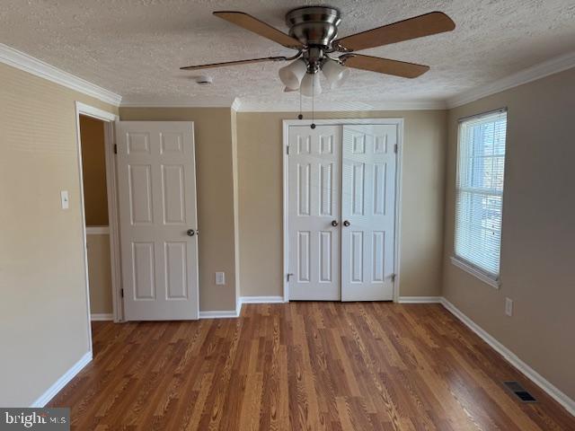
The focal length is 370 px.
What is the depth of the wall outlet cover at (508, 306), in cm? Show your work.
Edge pixels: (509, 298), (508, 316)
True size ≈ 14.3 cm
Apparent size = √((509 − 508)² + (316 − 298)²) = 18 px
Distance = focal length × true size ÷ apparent size = 370 × 14.3 ÷ 18 = 293.9 cm
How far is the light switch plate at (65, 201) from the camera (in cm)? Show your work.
Edge pixels: (64, 190), (65, 209)
True size ≈ 13.9 cm
Apparent size = √((65 − 64)² + (209 − 190)²) = 19 px
Distance = focal length × true size ÷ apparent size = 370 × 13.9 ÷ 19 = 270.7 cm
